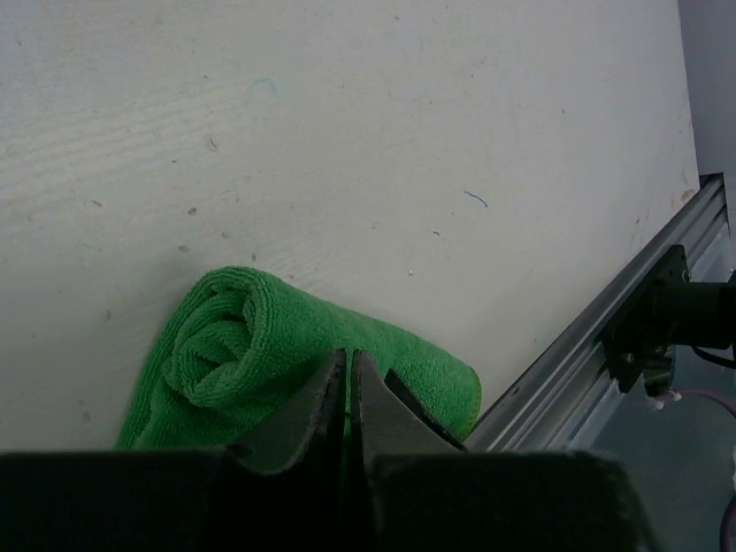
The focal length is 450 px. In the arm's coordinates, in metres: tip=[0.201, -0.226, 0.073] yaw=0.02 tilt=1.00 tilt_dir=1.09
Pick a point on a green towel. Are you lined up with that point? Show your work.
Green towel: pixel (246, 336)
Going straight down, the gripper lands at: (329, 348)
Gap right in the picture ≈ -0.026 m
Gap up in the picture ≈ 0.005 m
Picture right, in the arm's axes = (cos(yaw), sin(yaw)) = (cos(0.02), sin(0.02)) = (1.000, 0.020)
Picture up, in the arm's axes = (-sin(yaw), cos(yaw)) = (-0.020, 1.000)
Move = gap right × picture right + gap up × picture up = -0.026 × (1.000, 0.020) + 0.005 × (-0.020, 1.000) = (-0.026, 0.004) m
Goal = tip + move = (0.201, -0.226) + (-0.026, 0.004) = (0.175, -0.222) m
Length of the move = √((-0.026)² + 0.004²) = 0.026 m
Lined up (within 0.02 m)? 0.026 ≥ 0.02, so no
